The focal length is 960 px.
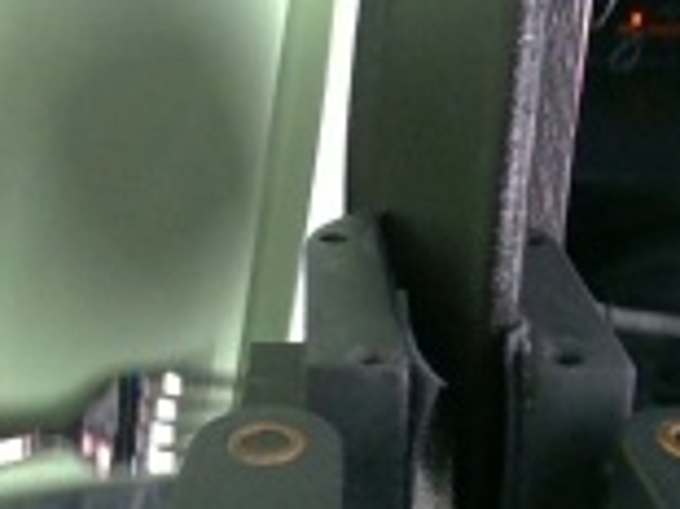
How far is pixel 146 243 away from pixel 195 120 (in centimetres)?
3.5

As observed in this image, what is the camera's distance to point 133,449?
0.228 metres

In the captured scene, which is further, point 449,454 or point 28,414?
point 28,414

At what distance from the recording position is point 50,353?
0.667 ft

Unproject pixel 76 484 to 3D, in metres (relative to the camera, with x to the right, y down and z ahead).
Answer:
(-0.058, 0.051, 0.211)

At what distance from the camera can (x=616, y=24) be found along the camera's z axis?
6.505 ft

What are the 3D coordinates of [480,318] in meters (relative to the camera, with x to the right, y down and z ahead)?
(0.013, 0.006, 0.087)

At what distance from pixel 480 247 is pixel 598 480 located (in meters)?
0.023

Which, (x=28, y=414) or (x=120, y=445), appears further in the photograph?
(x=120, y=445)

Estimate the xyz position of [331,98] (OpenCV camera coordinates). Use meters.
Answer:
(-0.003, -0.046, 0.281)

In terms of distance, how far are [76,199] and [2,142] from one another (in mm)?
23

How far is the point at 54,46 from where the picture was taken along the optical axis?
0.199 meters

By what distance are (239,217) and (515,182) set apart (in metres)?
0.179

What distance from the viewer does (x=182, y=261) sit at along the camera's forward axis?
23.9 cm

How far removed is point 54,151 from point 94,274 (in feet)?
0.096

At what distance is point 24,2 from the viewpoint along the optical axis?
192 millimetres

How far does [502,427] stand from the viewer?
85 mm

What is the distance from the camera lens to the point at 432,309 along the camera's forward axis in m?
0.096

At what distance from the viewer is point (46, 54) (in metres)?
0.197

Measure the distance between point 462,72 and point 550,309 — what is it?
2.4cm

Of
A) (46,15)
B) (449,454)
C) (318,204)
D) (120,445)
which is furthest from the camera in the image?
(318,204)

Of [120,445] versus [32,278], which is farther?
[120,445]

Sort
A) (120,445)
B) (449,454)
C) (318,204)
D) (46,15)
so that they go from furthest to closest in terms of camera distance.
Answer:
(318,204)
(120,445)
(46,15)
(449,454)
